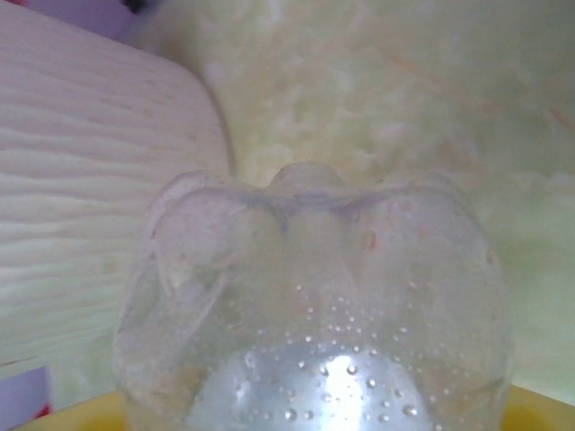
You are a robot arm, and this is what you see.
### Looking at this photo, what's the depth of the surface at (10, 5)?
23 centimetres

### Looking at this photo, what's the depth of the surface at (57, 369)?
55 centimetres

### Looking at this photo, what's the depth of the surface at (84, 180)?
21 centimetres

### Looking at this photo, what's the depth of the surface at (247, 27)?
27 centimetres

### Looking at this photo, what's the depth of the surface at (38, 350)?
23 centimetres

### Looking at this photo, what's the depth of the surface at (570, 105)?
15 centimetres

